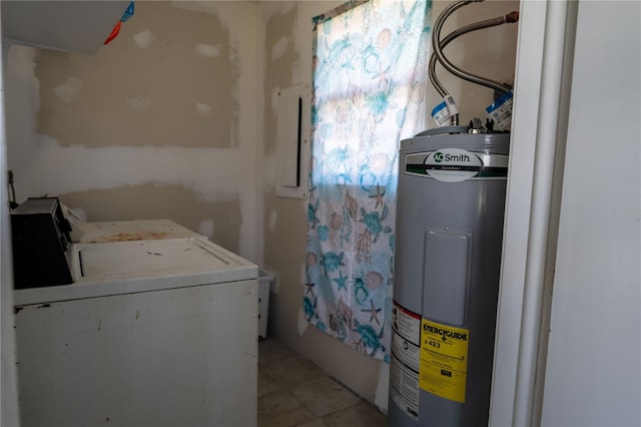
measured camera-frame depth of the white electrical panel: 229 cm.
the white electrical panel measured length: 54 cm.
